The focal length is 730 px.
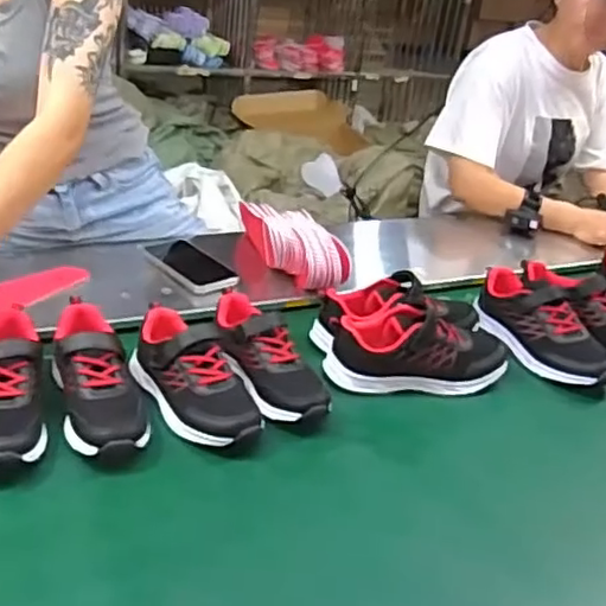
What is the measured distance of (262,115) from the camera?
2750mm

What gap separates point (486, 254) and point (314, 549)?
0.864 metres

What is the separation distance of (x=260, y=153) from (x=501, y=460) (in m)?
1.696

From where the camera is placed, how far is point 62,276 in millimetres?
995

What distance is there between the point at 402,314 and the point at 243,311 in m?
0.198

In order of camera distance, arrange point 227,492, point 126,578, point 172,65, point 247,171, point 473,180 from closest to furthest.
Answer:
point 126,578
point 227,492
point 473,180
point 247,171
point 172,65

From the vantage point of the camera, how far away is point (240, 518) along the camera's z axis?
0.697 meters

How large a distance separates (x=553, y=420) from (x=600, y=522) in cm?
15.1

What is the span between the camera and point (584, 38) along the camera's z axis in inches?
52.27

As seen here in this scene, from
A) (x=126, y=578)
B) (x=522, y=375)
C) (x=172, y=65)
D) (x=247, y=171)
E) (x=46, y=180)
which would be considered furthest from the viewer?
(x=172, y=65)

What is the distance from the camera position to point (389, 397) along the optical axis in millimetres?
866

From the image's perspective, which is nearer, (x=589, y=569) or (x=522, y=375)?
(x=589, y=569)

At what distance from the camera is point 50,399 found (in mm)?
808

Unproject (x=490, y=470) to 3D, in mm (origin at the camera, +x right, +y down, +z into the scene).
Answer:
(201, 179, 798)

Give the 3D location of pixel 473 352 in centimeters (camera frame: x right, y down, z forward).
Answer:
(21.2, 6.1, 91.4)

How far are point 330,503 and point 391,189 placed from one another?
154.0 centimetres

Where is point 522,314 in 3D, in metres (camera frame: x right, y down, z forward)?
(0.300, 0.016, 1.005)

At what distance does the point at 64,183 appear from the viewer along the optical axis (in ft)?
3.325

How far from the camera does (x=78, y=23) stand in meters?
0.851

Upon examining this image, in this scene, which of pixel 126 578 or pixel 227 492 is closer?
pixel 126 578

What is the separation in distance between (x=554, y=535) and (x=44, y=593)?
475 mm

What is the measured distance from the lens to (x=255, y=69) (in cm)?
278.6

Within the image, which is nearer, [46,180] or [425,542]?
[425,542]
